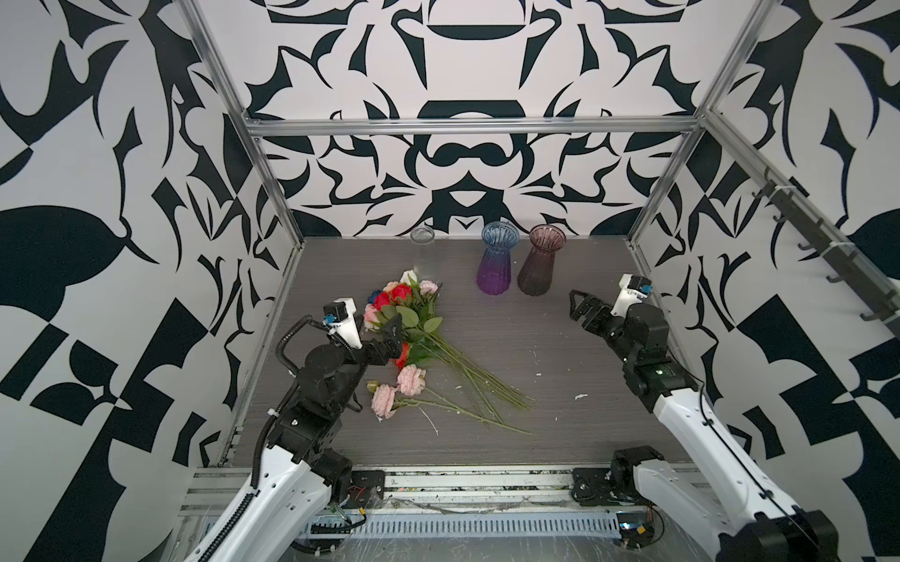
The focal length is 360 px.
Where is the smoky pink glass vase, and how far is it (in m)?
(545, 239), 0.998 m
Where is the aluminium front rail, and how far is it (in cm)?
(492, 491), 76.1 cm
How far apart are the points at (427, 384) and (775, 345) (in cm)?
79.3
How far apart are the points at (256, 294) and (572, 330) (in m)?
0.883
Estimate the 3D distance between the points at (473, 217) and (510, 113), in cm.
36.8
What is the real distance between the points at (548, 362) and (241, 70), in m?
1.067
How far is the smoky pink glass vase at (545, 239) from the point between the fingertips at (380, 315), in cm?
52.1
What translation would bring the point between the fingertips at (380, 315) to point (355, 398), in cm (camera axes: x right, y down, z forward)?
-3.4, 14.9, -6.6
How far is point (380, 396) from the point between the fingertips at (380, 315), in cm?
21.9
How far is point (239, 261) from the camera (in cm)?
96.0
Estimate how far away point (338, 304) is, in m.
0.622
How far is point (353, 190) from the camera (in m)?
1.153
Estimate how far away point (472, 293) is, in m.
1.096
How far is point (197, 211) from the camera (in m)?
0.798
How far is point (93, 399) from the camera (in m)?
0.553
